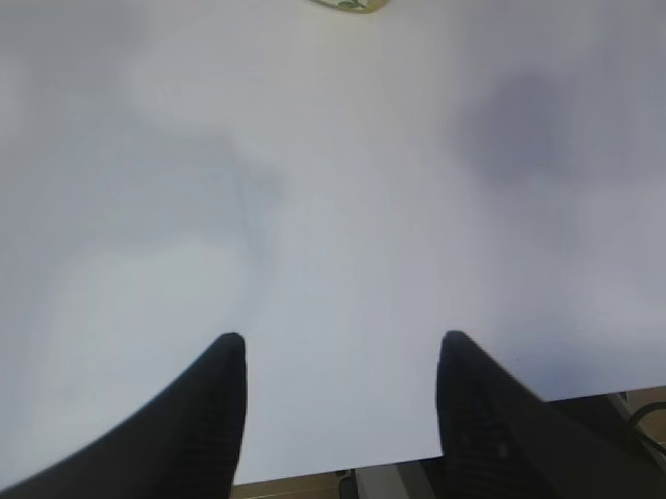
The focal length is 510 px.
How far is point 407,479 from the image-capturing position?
2.357 ft

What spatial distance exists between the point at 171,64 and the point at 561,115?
0.785ft

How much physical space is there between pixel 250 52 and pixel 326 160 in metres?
0.079

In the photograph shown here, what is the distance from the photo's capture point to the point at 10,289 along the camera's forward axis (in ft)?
0.993

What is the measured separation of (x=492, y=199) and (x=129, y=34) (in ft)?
0.785

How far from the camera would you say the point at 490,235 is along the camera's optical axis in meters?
0.318

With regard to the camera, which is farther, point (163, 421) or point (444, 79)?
point (444, 79)

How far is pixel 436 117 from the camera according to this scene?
1.033ft

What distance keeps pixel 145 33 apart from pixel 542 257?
27.6 centimetres

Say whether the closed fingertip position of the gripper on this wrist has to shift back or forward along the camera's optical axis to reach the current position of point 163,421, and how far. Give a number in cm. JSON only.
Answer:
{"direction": "back", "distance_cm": 4.1}

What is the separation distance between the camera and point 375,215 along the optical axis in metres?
0.314

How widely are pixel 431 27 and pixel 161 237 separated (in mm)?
207

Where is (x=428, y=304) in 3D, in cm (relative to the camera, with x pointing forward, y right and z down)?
(31.7, 5.9, 4.4)

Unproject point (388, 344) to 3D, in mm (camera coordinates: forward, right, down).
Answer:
(316, 34, 69)

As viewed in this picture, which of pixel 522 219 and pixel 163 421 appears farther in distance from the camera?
pixel 522 219

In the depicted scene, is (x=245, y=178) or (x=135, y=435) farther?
(x=245, y=178)

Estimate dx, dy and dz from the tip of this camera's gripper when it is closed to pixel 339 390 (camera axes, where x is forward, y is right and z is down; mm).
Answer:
(194, 2, 65)

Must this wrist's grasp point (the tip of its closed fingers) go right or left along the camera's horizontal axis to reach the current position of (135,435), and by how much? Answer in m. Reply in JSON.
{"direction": "left", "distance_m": 0.031}

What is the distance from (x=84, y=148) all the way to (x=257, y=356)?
0.161m

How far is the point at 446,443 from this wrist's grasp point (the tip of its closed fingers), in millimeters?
28

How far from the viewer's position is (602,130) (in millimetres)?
320

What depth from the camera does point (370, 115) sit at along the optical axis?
0.313m

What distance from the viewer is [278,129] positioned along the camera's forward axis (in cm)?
31.0

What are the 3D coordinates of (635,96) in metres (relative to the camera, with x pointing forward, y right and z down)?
(0.321, 0.188, -0.085)

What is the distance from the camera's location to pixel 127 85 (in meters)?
0.305
